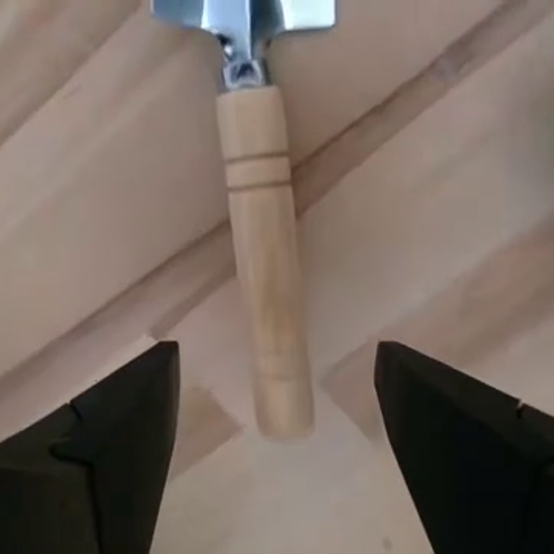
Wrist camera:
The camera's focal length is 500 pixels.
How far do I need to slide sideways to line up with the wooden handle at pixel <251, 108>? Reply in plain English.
It's 7 mm to the left.
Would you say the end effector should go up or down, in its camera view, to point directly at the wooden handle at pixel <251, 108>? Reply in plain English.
Up, toward the wooden handle at pixel <251, 108>.
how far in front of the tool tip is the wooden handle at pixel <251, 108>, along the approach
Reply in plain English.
That'd be 34 mm.
